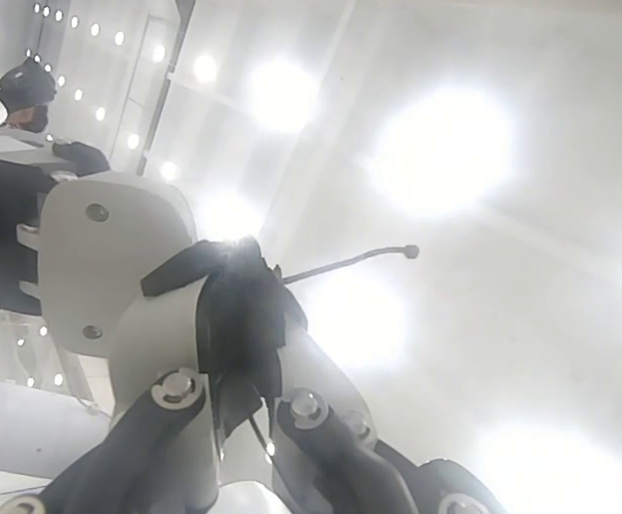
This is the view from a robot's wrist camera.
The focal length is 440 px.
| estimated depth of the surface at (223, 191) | 5.69 m |
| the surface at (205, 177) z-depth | 5.80 m |
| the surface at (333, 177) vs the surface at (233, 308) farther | the surface at (333, 177) |
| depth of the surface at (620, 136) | 4.15 m |
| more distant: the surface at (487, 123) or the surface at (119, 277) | the surface at (487, 123) |
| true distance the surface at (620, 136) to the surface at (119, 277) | 4.85 m |
